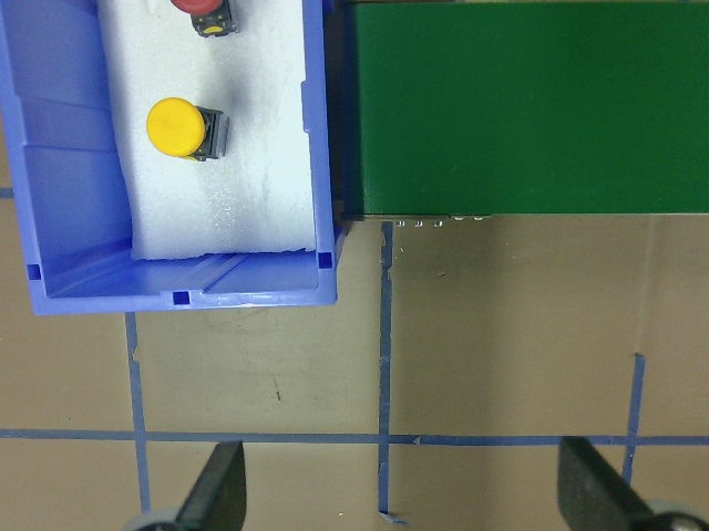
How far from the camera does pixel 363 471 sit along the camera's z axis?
511 millimetres

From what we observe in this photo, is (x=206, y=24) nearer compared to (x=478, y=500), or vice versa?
(x=206, y=24)

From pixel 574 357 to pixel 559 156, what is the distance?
20.6 cm

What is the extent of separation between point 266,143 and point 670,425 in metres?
0.462

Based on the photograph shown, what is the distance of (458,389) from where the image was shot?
0.493 meters

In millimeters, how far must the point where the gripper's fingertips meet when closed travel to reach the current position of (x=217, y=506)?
61

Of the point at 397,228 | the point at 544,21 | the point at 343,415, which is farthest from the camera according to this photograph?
the point at 343,415

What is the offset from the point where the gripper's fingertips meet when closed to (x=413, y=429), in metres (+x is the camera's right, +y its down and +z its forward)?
(0.042, 0.101, 0.341)

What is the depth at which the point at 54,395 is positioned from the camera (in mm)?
501

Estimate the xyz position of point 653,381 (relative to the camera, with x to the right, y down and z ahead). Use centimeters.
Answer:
(28.1, 10.8, 48.8)

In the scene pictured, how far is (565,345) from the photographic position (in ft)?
1.582

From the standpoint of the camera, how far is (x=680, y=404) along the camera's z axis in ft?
1.615

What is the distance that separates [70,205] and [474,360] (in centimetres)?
36.3

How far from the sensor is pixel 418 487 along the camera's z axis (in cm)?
51.4

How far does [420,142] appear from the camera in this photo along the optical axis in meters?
0.378

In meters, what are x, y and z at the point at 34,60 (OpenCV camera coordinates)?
(-0.211, -0.136, 0.334)

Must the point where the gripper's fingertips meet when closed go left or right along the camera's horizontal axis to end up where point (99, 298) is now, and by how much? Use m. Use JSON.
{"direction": "left", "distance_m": 0.183}

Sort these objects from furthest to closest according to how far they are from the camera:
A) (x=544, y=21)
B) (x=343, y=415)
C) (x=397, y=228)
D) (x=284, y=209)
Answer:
(x=343, y=415) → (x=397, y=228) → (x=284, y=209) → (x=544, y=21)

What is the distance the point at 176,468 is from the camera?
515 mm

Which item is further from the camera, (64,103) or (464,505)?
(464,505)

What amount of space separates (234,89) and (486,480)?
433mm

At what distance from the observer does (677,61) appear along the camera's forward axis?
0.364m

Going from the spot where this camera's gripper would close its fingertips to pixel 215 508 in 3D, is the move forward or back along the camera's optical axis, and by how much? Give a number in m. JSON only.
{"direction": "back", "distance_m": 0.043}

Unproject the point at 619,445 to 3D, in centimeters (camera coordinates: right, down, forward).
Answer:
(25.7, 17.4, 50.2)

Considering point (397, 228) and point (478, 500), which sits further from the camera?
point (478, 500)

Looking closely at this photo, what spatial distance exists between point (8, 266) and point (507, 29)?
18.75 inches

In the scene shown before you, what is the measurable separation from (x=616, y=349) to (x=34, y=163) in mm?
498
